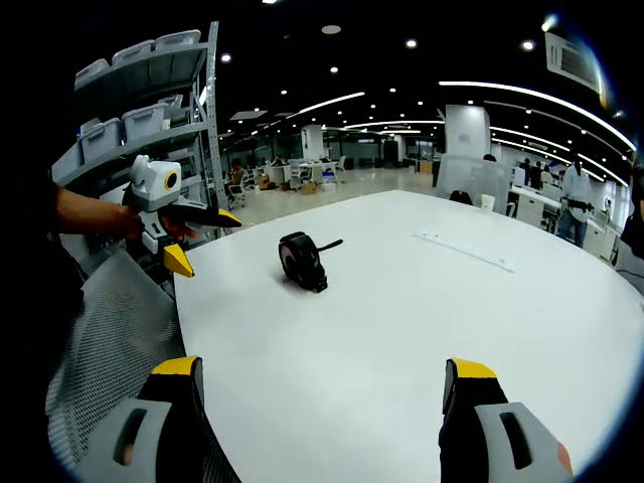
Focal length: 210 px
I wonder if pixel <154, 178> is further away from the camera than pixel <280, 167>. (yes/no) No.
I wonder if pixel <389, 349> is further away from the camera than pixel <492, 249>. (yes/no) No.
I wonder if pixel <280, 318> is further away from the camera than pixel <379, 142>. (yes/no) No.
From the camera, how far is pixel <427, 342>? Approximately 9.3 inches.
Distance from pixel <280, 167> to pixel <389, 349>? Approximately 212.7 inches.
